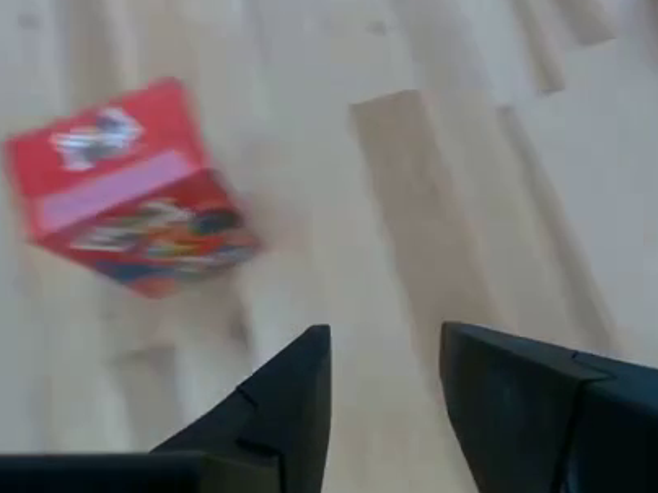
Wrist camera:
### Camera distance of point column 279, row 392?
The z-distance from the camera to point column 279, row 392 is 73 mm.

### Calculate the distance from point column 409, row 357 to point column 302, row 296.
The straight-line distance between point column 409, row 357 and point column 302, row 296 is 69 mm.

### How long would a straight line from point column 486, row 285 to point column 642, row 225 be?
Between point column 486, row 285 and point column 642, row 225, the distance is 102 mm.

